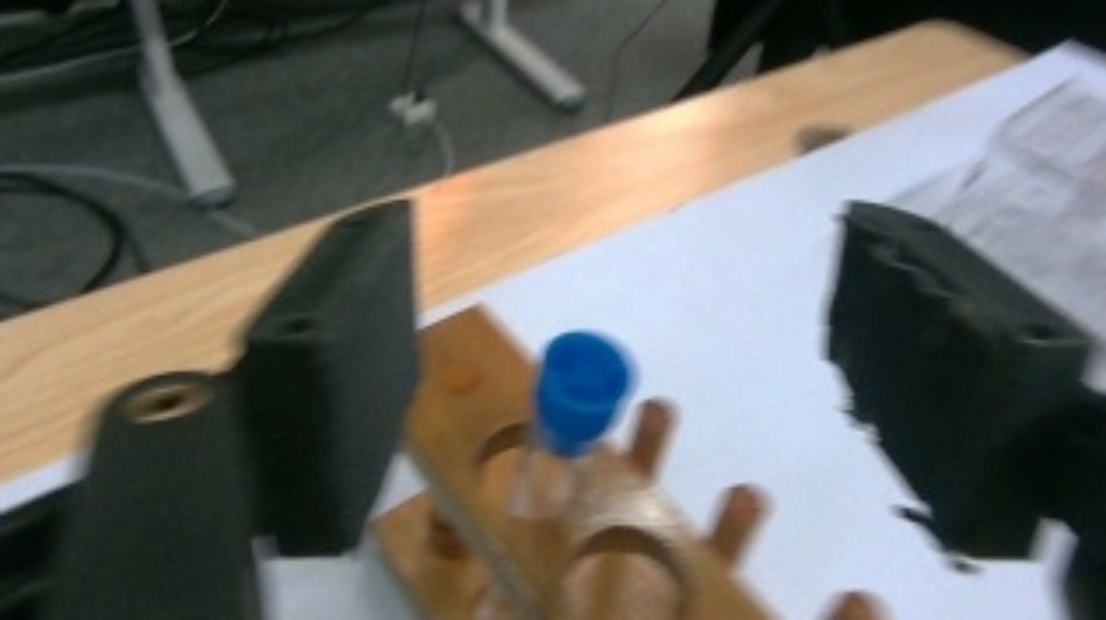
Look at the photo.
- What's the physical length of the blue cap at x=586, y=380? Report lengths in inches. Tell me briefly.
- Maybe 0.8in.
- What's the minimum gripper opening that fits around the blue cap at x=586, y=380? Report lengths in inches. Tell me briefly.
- 0.5in, roughly.
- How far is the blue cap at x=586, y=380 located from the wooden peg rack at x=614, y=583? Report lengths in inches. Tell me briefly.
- Best guess: 1.6in.
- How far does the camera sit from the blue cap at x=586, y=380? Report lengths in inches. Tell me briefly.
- Maybe 5.0in.
